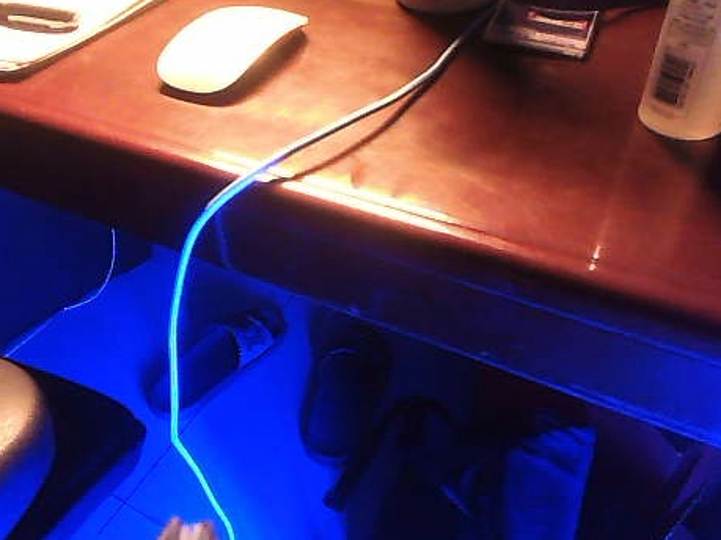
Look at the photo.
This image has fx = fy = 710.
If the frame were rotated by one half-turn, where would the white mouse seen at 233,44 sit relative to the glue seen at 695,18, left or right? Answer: right
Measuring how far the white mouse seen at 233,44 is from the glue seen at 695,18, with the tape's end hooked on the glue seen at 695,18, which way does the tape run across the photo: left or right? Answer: left
